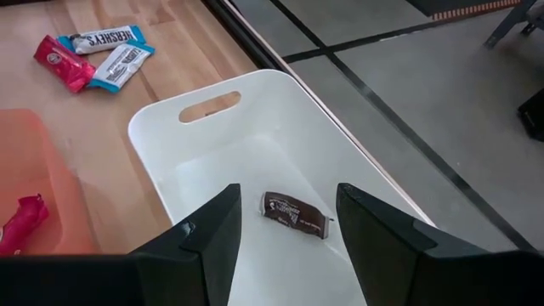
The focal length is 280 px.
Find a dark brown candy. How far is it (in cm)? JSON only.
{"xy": [294, 212], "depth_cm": 23.0}
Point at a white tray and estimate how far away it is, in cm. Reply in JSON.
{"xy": [169, 119], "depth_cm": 21.5}
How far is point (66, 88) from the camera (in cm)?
30.0
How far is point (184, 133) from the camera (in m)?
0.235
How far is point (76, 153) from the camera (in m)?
0.258
